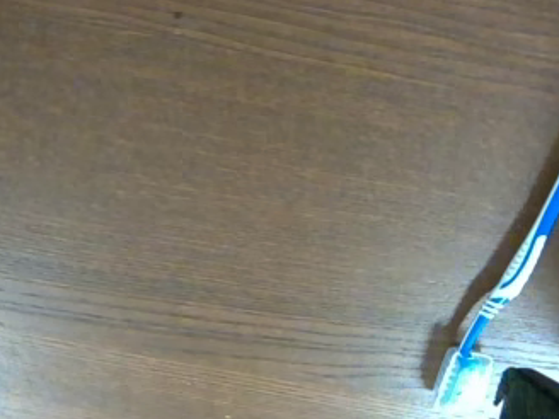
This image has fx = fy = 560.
<question>To bring the blue toothbrush at (466, 373) and the gripper together by moving only the gripper, which way should it go in the camera view: right or left?</question>
<answer>right</answer>
<question>If one arm comes in from the left edge of the photo and another from the right, which arm is farther from the blue toothbrush at (466, 373), left or right?</question>
<answer>left</answer>
